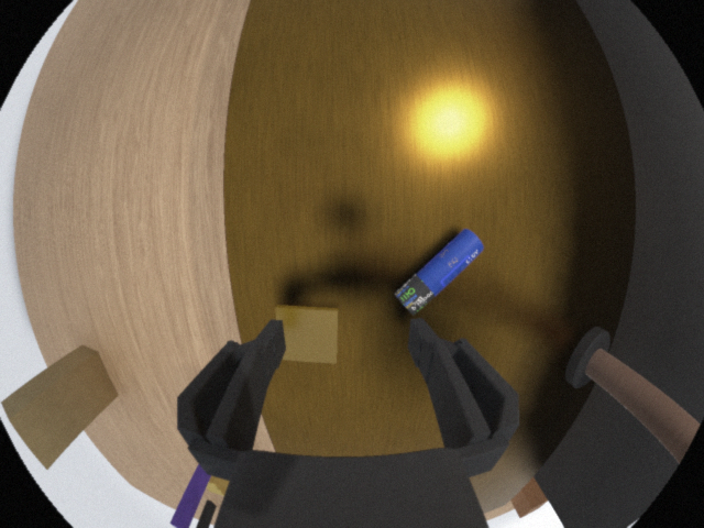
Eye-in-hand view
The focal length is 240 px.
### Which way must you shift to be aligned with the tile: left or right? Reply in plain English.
Going by the photo, left.

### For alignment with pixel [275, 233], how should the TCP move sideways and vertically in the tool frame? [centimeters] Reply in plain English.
Roughly 5.1 centimeters left and 6.8 centimeters up.

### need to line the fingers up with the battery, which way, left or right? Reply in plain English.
Right, that's it.

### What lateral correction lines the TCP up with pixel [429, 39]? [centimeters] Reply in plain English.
7.1 centimeters right to line up with pixel [429, 39].

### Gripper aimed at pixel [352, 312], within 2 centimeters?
Yes.

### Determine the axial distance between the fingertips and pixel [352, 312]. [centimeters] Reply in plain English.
That'd be 2.2 centimeters.

